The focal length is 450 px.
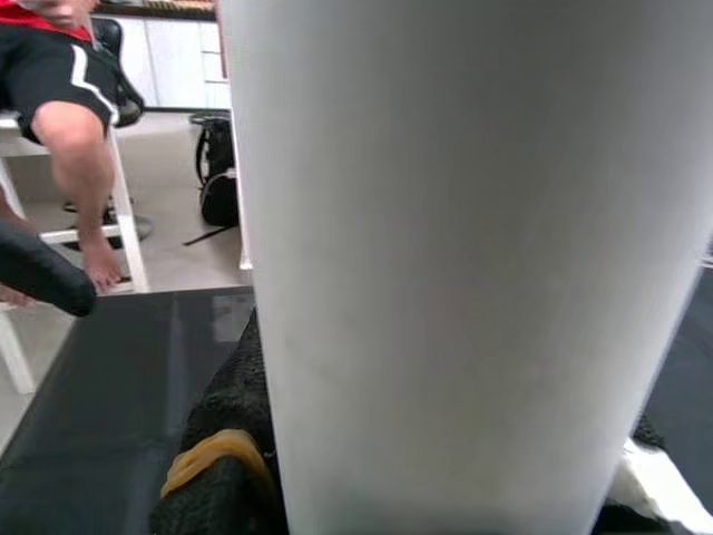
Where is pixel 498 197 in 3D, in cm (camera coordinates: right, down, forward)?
(1.4, -0.6, 4.6)

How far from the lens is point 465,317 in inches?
2.01

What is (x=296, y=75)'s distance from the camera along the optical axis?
4.7cm

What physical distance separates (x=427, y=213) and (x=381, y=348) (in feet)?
0.058

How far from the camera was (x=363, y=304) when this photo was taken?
2.08 inches

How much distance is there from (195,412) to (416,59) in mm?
53

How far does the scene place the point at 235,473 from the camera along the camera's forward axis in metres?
0.060

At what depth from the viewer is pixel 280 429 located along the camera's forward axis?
0.205 ft

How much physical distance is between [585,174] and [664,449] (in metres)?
0.044

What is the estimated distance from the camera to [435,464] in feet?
0.198

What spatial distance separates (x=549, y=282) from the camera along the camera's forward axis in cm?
4.9

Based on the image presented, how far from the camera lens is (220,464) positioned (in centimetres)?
6.0

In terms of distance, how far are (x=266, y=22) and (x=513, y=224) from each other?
3.3 cm

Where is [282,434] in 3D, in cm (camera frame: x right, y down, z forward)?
(-1.1, 2.4, 6.2)

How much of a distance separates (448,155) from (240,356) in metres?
0.045

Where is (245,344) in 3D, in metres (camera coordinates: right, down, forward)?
(-0.018, 0.014, 0.073)

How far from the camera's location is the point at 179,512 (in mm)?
58

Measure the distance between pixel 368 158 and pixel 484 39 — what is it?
0.015m
